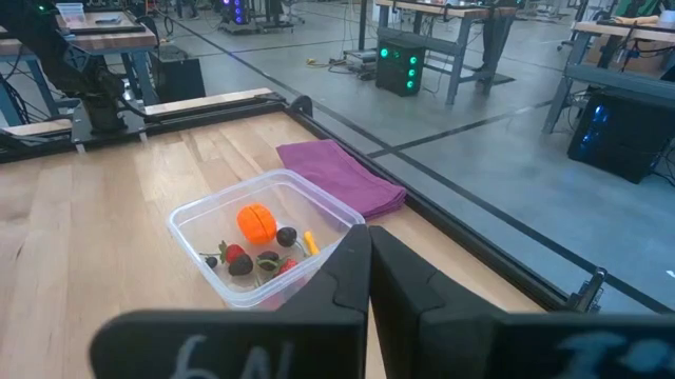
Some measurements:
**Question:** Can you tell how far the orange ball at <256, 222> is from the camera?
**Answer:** That's 41 cm.

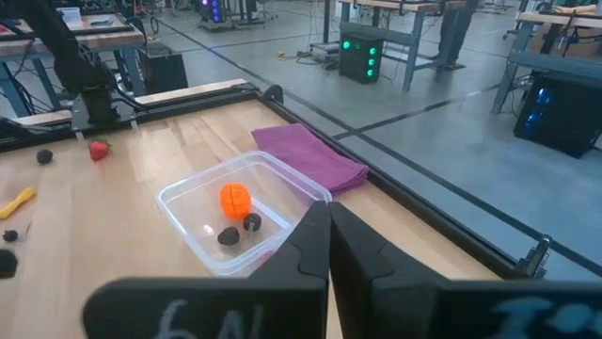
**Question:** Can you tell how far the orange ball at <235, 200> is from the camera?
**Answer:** That's 41 cm.

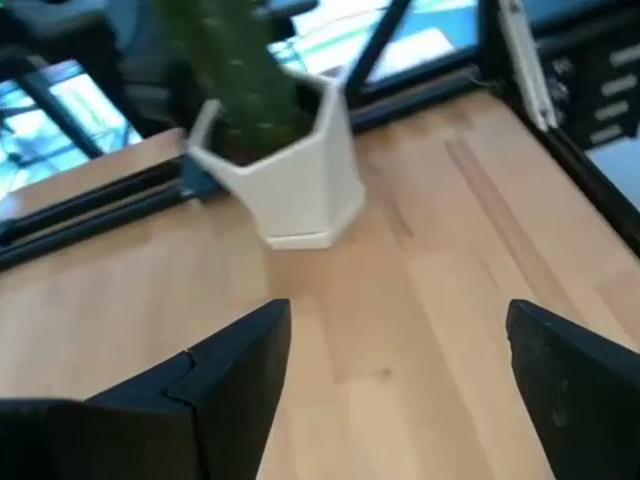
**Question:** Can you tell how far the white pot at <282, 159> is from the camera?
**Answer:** That's 37 cm.

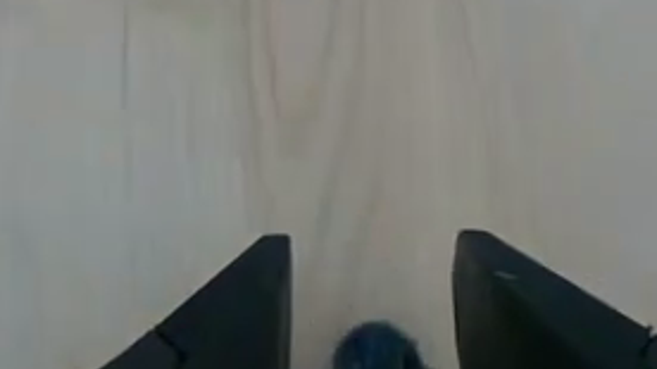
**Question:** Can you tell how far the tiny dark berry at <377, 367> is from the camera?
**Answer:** That's 13 cm.

